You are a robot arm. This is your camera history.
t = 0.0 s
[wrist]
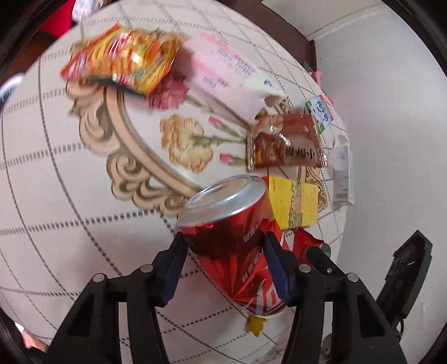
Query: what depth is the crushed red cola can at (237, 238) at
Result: 10.4 cm
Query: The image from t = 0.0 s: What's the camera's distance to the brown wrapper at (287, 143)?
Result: 18.3 cm
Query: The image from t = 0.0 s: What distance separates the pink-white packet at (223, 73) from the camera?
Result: 14.0 cm
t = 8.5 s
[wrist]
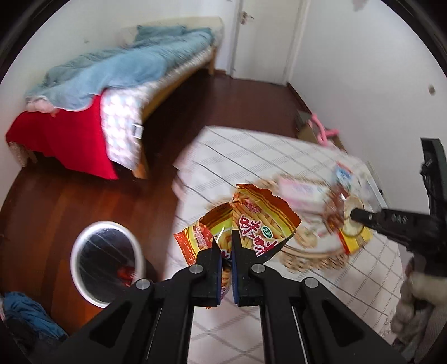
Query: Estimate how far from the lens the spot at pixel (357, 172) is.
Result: 42.2 cm
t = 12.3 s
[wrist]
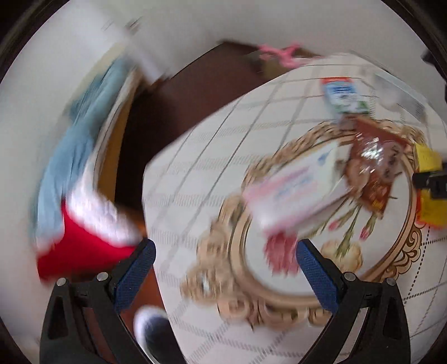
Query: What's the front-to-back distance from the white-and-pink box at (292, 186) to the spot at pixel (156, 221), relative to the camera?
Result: 11.0 cm
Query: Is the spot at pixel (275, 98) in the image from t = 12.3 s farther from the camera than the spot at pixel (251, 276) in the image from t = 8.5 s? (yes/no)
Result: yes
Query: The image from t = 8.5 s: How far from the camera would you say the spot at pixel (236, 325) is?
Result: 18.8 cm
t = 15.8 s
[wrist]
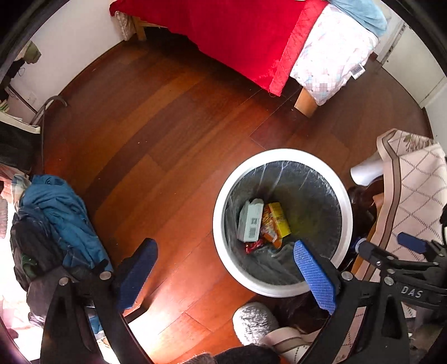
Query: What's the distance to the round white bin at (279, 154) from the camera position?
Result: 28.7 cm
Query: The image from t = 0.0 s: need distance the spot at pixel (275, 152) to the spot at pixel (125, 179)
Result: 15.5 cm
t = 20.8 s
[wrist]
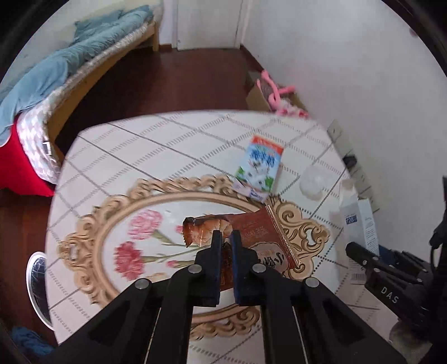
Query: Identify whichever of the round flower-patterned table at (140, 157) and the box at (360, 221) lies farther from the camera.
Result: the round flower-patterned table
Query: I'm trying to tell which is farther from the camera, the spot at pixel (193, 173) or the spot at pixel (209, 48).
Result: the spot at pixel (209, 48)
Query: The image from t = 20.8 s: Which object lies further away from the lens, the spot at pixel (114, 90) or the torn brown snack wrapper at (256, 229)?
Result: the spot at pixel (114, 90)
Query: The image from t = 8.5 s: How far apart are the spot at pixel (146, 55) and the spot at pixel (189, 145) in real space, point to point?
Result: 63.7 cm
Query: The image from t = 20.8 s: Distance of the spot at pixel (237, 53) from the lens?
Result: 170.0 cm
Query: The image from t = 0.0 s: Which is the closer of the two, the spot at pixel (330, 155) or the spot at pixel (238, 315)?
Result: the spot at pixel (238, 315)
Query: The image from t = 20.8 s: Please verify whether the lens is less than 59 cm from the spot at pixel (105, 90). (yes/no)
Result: no
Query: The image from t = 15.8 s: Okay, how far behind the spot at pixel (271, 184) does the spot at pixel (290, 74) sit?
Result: 7.5 cm
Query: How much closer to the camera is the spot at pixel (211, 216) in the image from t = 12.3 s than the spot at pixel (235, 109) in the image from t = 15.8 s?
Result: 43.5 cm
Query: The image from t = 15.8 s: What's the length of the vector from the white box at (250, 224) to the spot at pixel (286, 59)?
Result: 53.0 cm
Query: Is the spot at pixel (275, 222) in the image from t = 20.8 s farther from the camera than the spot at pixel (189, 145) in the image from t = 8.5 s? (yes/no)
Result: no
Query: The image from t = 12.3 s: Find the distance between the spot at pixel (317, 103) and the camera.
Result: 19.7 cm
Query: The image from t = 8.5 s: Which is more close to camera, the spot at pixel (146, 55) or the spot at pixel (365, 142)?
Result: the spot at pixel (146, 55)
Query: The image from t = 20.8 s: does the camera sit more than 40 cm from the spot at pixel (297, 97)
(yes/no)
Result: yes
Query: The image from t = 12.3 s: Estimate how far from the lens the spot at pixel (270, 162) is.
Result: 19.8 cm
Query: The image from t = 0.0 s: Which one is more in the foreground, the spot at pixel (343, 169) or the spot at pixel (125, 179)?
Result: the spot at pixel (125, 179)
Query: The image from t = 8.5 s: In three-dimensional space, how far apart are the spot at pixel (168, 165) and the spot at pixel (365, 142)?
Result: 120.3 cm
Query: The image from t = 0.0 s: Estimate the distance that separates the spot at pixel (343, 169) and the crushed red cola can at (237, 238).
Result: 29.0 cm
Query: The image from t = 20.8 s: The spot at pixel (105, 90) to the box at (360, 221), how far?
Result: 177.2 cm
